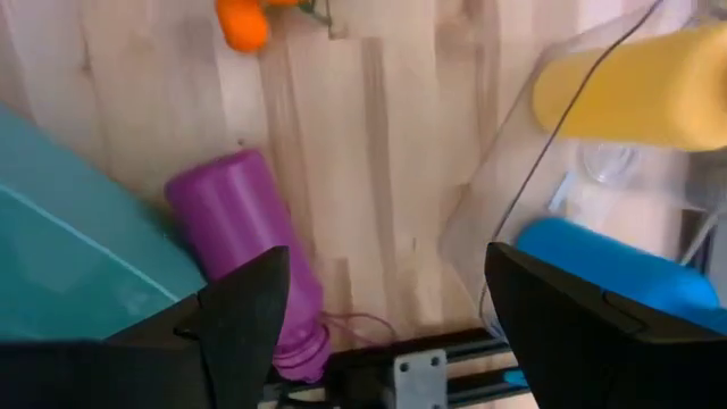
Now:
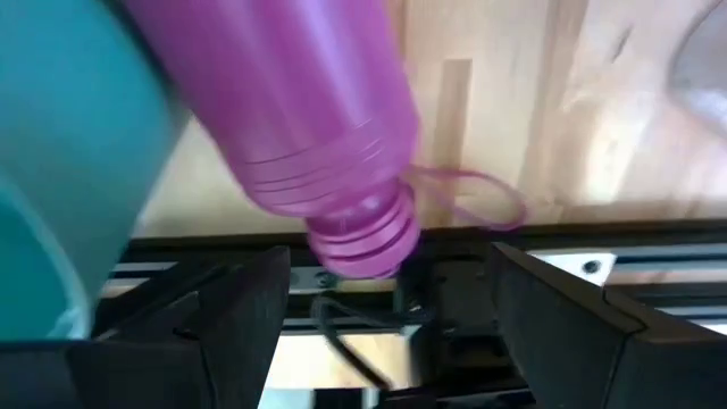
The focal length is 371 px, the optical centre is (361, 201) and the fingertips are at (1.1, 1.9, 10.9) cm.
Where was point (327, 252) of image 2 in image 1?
[281, 365]
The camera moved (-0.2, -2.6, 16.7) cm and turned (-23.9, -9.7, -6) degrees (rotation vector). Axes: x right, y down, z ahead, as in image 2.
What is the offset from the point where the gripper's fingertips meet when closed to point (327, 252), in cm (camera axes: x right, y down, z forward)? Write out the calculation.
Match in image 1: (281, 365)
Lens distortion: small
Corrected for the turn = (281, 365) rotated by (23.9, 9.7, 6) degrees = (342, 194)
Disparity in y = 194 - 252 = -58 px
Pixels from centre = 194 - 201 = -7 px
Depth = (focal length * move down - pixels from centre * move ahead) / disparity = (371 * (-2.6) - (-7) * 16.7) / (-58) = (-964.6 - (-116.9)) / (-58) = -847.7 / (-58) = 14.6 cm
Right of the camera = (x - centre x) * depth / focal length = (327 - 361) * 14.6 / 371 = -1.3 cm
Down from the camera = (y - centre y) * depth / focal length = (252 - 201) * 14.6 / 371 = 2.0 cm
From the fingertips = (right, down, depth) - fingertips = (-1.3, 2.0, 14.6) - (1.1, 1.9, 10.9) = (-2.4, 0.1, 3.7) cm
If I closed now, would that point be between the fingertips? no
